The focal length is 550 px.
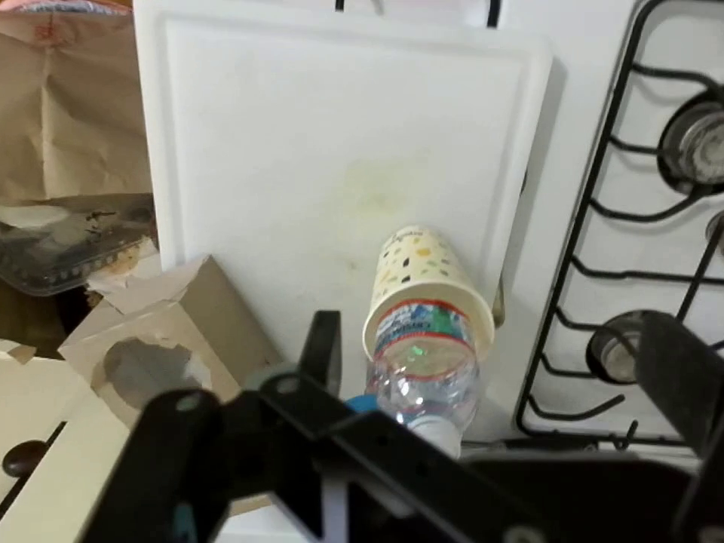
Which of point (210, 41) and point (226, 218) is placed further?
point (226, 218)

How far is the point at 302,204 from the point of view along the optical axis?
436mm

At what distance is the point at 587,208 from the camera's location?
1.569 feet

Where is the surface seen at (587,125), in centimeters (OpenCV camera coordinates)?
(18.4, -11.9, 44.3)

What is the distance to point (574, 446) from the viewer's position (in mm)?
594

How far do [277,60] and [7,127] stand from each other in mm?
345

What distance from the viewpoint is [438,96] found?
1.296ft

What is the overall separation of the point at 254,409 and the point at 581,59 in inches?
16.04

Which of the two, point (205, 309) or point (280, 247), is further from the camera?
point (280, 247)

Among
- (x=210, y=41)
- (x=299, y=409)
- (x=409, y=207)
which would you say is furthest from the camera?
(x=409, y=207)

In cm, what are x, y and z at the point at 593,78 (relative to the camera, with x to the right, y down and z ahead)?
(18.1, -15.1, 42.6)

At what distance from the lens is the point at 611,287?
53.8 centimetres

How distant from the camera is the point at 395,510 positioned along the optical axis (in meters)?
0.080

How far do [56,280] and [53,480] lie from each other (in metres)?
0.239

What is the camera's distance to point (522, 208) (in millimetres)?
477

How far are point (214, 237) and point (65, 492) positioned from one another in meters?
0.387

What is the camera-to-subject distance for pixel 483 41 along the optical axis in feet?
1.241

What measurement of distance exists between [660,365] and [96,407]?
2.488 ft

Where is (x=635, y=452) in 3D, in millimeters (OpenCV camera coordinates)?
(309, 205, 613)

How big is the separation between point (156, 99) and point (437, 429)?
0.300 meters

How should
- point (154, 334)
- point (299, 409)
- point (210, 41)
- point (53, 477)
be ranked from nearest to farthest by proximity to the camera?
1. point (299, 409)
2. point (210, 41)
3. point (154, 334)
4. point (53, 477)

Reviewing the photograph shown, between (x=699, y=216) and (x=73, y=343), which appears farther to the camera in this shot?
(x=699, y=216)

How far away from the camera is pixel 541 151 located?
0.453 metres
